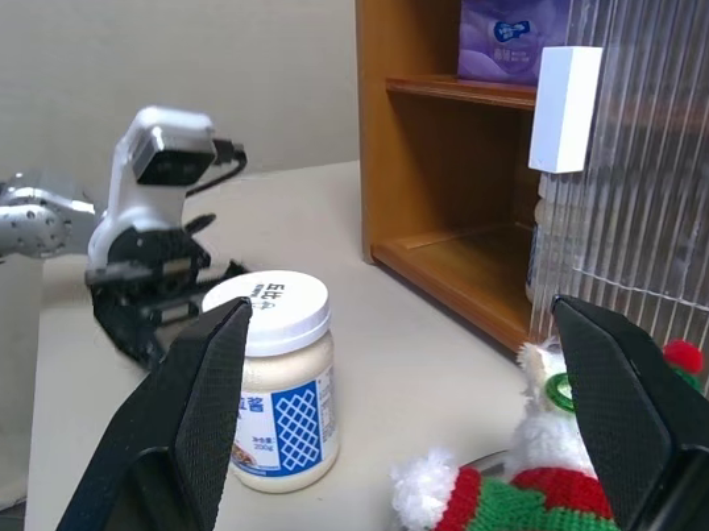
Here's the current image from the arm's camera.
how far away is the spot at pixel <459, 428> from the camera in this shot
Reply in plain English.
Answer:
Seen from the camera, the spot at pixel <459, 428> lies at a depth of 293 millimeters.
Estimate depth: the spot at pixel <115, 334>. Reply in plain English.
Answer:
In camera coordinates, the spot at pixel <115, 334> has a depth of 308 millimeters.
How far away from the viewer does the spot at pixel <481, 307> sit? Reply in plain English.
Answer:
The depth of the spot at pixel <481, 307> is 358 millimeters.
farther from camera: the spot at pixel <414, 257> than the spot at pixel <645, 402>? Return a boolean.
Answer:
True
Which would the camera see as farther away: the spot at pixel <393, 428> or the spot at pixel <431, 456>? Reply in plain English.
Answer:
Of the spot at pixel <393, 428> and the spot at pixel <431, 456>, the camera is farther from the spot at pixel <393, 428>.
